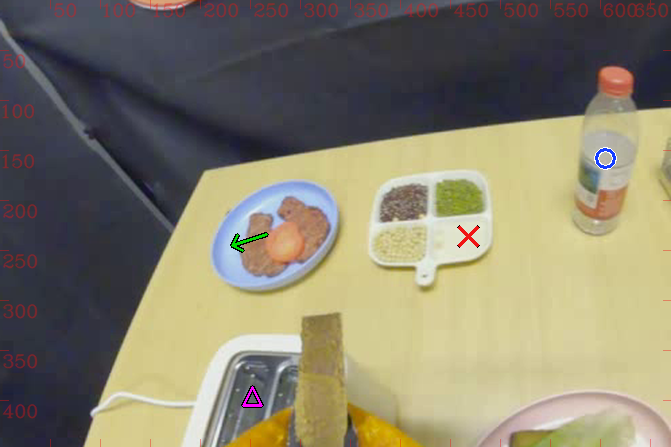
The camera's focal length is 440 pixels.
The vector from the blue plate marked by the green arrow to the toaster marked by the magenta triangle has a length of 354 mm.
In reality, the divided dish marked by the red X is 161 mm wide.
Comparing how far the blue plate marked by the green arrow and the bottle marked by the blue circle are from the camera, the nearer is the bottle.
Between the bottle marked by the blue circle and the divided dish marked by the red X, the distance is 205 mm.
